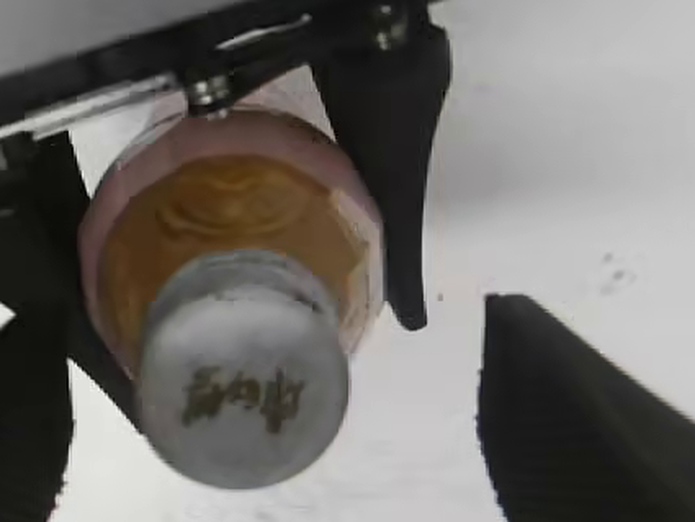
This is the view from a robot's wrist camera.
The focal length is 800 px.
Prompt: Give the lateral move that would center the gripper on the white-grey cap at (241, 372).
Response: Left: 0.6 cm.

